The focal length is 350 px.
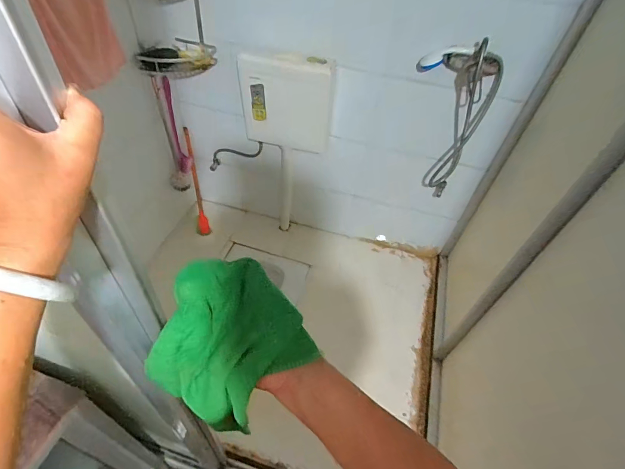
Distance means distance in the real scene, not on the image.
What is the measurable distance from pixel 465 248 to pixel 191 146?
142.3 centimetres

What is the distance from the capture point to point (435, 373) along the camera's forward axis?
1385 mm

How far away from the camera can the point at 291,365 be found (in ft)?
1.21

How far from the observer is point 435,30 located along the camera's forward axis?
1.81m

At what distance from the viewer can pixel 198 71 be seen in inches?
54.06

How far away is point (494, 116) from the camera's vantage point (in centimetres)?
143.3

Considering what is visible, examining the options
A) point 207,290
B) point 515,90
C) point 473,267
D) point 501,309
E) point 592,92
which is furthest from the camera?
point 473,267

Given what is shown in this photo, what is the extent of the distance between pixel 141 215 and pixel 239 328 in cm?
133.1

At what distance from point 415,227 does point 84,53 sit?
4.979ft

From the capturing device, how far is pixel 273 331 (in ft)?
1.23

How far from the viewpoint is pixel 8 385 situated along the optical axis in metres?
0.21

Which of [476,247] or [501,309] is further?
[476,247]

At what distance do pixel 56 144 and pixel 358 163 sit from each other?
168.3 centimetres

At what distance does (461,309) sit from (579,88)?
91.0cm

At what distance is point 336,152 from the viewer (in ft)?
5.94

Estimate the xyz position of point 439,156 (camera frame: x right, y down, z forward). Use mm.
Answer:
(553, -340, 1542)

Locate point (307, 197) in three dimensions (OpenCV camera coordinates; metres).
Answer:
(-0.027, -0.197, 1.868)

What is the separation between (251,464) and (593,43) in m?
1.67

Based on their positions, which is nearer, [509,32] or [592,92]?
[592,92]

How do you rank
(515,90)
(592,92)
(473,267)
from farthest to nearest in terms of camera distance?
1. (473,267)
2. (515,90)
3. (592,92)

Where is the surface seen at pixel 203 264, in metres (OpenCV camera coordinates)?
(-0.111, 0.031, 0.361)

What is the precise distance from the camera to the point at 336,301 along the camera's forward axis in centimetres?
181.3

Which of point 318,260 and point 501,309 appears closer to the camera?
point 501,309
